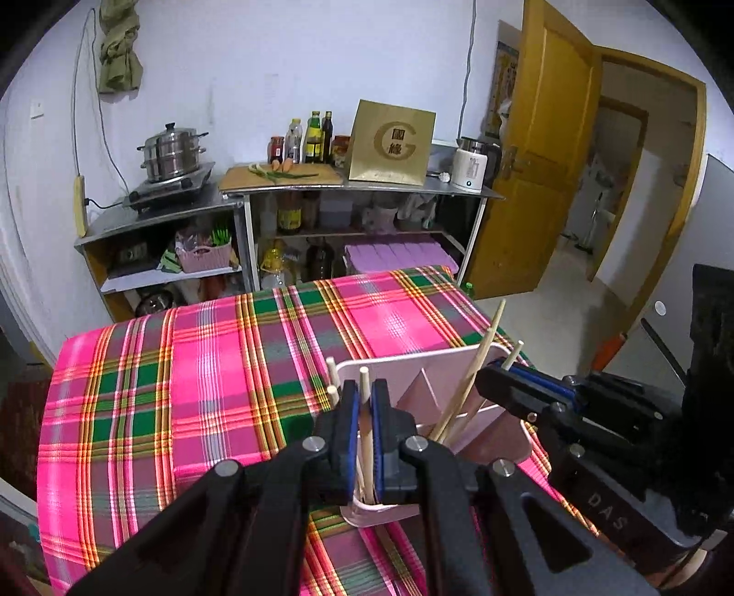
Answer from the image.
- What's the depth to the surface at (503, 177), in millimeters?
- 1129 mm
- how far away is the surface at (134, 332) from the camera in this shot
[millimeters]
- 346 mm
- Report the depth value at the surface at (307, 278). [millimeters]
- 1525 mm
- Work out how far the surface at (345, 243) is from the camera's viewpoint. [millimeters]
- 1407 mm
- Report the point-to-point distance between the surface at (503, 177) and the surface at (345, 243). [millimeters]
- 873 mm
- How far off is the surface at (134, 332) from the surface at (308, 366), in millimeters?
- 303 mm
- the depth at the surface at (313, 358), in millimeters?
- 365 mm
